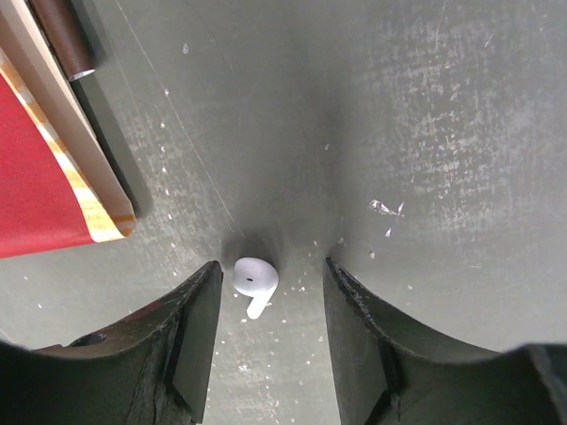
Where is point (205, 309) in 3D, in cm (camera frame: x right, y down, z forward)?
(-2.4, 3.0, 11.5)

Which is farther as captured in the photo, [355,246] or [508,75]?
[355,246]

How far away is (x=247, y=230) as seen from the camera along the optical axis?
147 mm

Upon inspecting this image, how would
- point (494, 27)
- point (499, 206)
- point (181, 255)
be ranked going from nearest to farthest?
point (494, 27), point (499, 206), point (181, 255)

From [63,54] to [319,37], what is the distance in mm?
80

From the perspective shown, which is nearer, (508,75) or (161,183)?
(508,75)

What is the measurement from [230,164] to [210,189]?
0.044 feet

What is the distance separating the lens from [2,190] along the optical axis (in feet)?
0.45

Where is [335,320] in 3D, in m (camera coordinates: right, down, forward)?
(0.017, 0.035, 0.118)

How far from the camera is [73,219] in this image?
13.8 cm

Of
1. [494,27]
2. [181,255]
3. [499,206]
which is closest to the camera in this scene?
[494,27]

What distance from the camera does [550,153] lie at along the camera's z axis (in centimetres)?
12.2

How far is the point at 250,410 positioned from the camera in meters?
0.20

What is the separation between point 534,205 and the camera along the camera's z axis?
13.1 centimetres

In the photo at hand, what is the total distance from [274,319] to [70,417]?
124 mm

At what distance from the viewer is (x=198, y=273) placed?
0.416 ft

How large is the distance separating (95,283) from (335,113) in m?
0.13

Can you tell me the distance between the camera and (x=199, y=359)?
0.11m

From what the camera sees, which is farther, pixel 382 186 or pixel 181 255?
pixel 181 255

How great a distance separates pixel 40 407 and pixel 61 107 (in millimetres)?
110

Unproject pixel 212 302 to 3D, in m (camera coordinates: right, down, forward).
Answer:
(-0.024, 0.031, 0.126)

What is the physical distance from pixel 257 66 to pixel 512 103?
0.08 m

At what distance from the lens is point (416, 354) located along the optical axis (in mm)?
61
